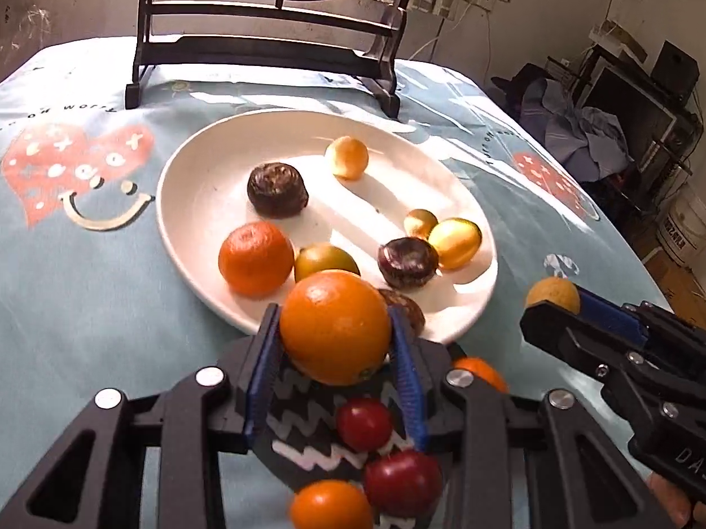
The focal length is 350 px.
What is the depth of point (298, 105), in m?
0.40
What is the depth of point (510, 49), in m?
1.17
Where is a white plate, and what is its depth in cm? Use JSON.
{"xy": [203, 203], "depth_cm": 24.4}
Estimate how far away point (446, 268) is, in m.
0.25
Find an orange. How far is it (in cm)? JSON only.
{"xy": [334, 320], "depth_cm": 9.9}
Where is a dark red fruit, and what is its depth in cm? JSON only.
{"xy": [363, 419], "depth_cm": 15.2}
